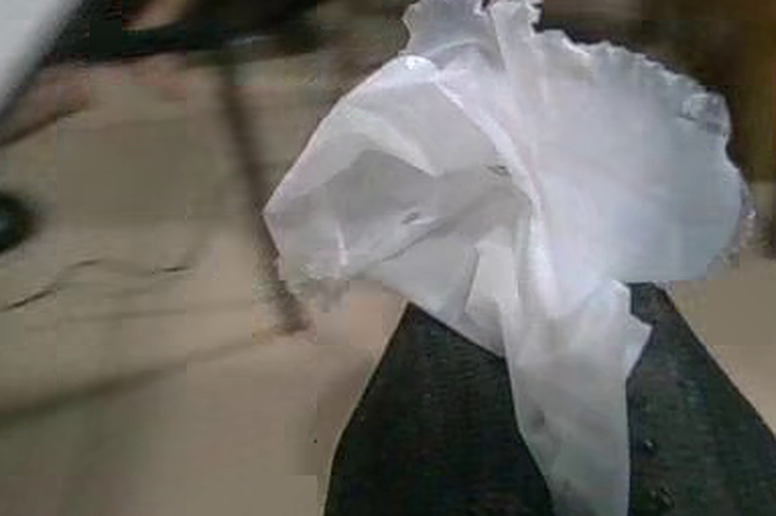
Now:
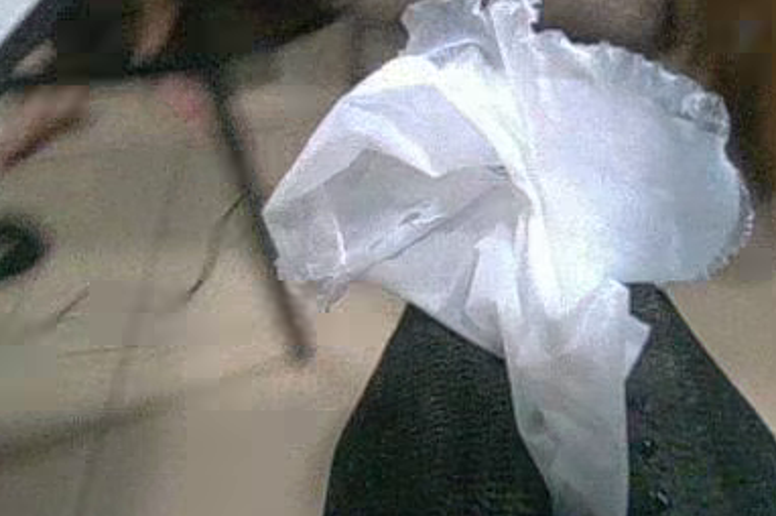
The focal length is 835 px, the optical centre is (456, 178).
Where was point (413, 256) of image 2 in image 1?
moved
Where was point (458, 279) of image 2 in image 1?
moved
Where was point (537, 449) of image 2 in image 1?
on the gripper
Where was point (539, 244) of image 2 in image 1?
moved
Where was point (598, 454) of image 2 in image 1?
on the gripper
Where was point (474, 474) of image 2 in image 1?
on the gripper
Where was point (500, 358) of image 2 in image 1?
on the gripper
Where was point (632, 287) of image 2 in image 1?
on the gripper
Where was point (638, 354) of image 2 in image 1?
on the gripper
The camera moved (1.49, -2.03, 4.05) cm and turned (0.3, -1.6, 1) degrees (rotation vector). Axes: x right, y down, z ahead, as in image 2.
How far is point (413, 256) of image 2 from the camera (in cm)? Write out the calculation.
Match in image 1: it moved, so can't triangulate
Depth by eye ≈ 7.9 cm
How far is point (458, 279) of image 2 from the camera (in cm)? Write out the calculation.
Match in image 1: it moved, so can't triangulate
Depth by eye ≈ 7.6 cm
